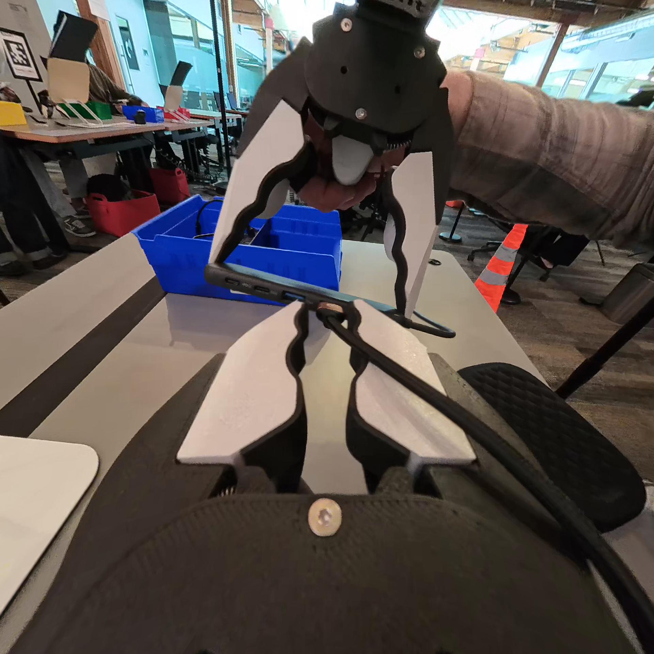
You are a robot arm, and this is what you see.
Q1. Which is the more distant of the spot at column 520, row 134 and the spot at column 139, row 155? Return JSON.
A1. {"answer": "spot at column 139, row 155"}

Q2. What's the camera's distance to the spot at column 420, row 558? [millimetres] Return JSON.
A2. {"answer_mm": 44}

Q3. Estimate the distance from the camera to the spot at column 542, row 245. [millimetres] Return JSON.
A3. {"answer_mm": 2260}

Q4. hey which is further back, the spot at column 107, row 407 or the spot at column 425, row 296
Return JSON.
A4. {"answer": "spot at column 425, row 296"}

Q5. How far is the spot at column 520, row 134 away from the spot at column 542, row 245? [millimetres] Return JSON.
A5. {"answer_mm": 2649}

